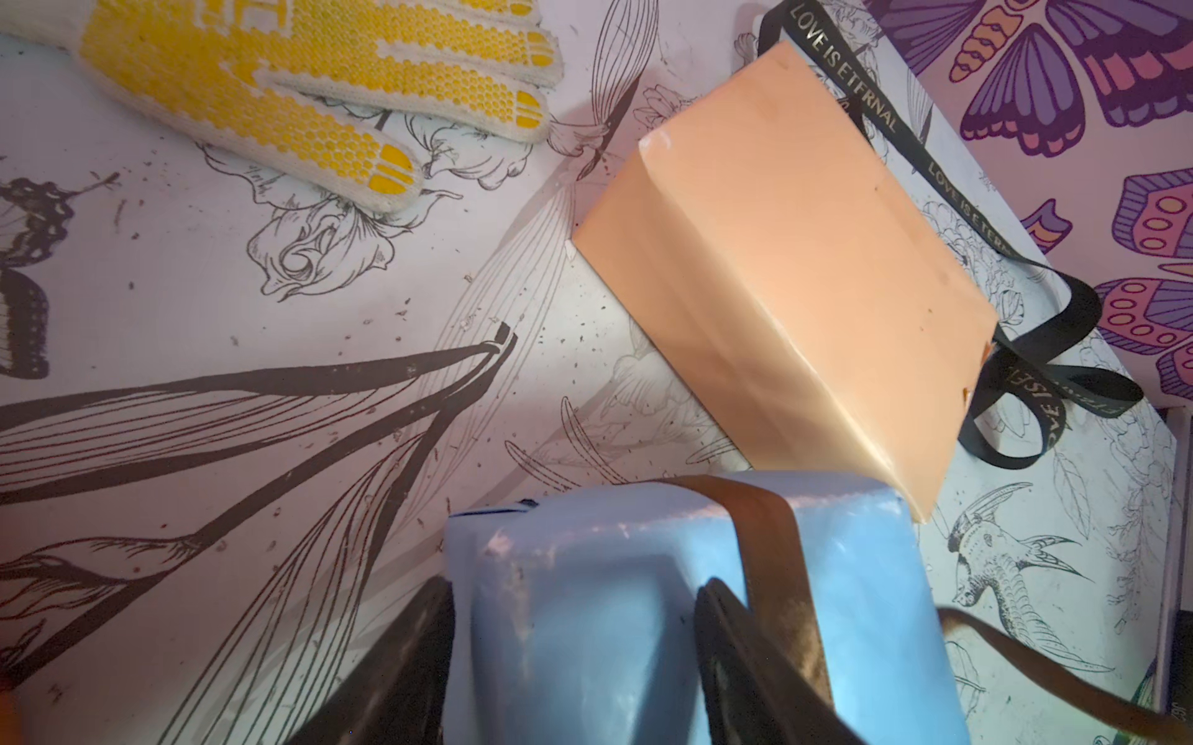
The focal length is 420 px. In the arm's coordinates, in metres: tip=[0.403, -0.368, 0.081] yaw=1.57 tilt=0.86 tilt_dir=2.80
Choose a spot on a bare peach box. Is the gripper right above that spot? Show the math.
Bare peach box: pixel (755, 236)
Going straight down, the gripper lands at: (576, 602)
Offset right in the picture ≈ 0.072 m
Offset up in the picture ≈ 0.110 m
Picture right, in the arm's axes = (cos(yaw), sin(yaw)) = (cos(1.57), sin(1.57)) = (0.001, 1.000)
Picture up, in the arm's axes = (-sin(yaw), cos(yaw)) = (-1.000, 0.001)
Move = offset right × picture right + offset up × picture up = 0.072 × (0.001, 1.000) + 0.110 × (-1.000, 0.001) = (-0.110, 0.072) m
Target = tip + move = (0.403, -0.368) + (-0.110, 0.072) = (0.293, -0.296) m
Distance to move = √((-0.110)² + 0.072²) = 0.131 m
Lined up (within 0.02 m)? 0.131 ≥ 0.02, so no
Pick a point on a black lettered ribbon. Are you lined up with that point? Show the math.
Black lettered ribbon: pixel (1021, 370)
Going straight down, the gripper lands at: (576, 602)
Offset right in the picture ≈ 0.352 m
Offset up in the picture ≈ 0.107 m
Picture right, in the arm's axes = (cos(yaw), sin(yaw)) = (cos(1.57), sin(1.57)) = (0.001, 1.000)
Picture up, in the arm's axes = (-sin(yaw), cos(yaw)) = (-1.000, 0.001)
Move = offset right × picture right + offset up × picture up = 0.352 × (0.001, 1.000) + 0.107 × (-1.000, 0.001) = (-0.107, 0.352) m
Target = tip + move = (0.403, -0.368) + (-0.107, 0.352) = (0.296, -0.016) m
Distance to move = √((-0.107)² + 0.352²) = 0.368 m
Lined up (within 0.02 m)? 0.368 ≥ 0.02, so no
